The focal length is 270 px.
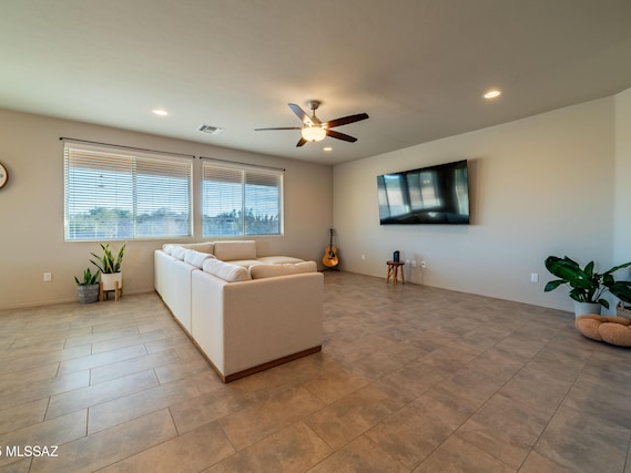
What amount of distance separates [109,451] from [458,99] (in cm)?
449

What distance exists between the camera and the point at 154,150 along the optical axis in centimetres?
483

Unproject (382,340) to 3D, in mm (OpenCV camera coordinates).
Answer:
(685, 1077, 2831)

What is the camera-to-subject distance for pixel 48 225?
4.05 meters

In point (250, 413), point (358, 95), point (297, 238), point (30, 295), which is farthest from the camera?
point (297, 238)

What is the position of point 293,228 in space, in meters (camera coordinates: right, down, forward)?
(-0.55, -0.19, 6.70)

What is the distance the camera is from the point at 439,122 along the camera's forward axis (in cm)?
421

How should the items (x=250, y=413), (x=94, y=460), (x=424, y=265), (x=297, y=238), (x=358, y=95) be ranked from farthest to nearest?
(x=297, y=238) → (x=424, y=265) → (x=358, y=95) → (x=250, y=413) → (x=94, y=460)

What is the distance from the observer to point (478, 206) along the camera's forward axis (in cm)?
459

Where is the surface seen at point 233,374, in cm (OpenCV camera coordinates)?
(-63, 106, 210)

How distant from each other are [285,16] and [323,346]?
284 cm

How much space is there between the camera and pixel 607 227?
3.44 m

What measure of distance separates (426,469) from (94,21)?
144 inches

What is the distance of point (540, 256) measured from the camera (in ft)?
13.0

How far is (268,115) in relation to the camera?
153 inches

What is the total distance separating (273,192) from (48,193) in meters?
3.80

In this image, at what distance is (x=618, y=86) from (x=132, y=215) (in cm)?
691

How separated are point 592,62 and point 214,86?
3841 millimetres

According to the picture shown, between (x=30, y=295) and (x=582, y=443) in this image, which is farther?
(x=30, y=295)

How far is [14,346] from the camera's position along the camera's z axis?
264 cm

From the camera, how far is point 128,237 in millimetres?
4668

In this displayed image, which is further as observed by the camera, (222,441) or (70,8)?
(70,8)

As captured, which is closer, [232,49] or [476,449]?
[476,449]
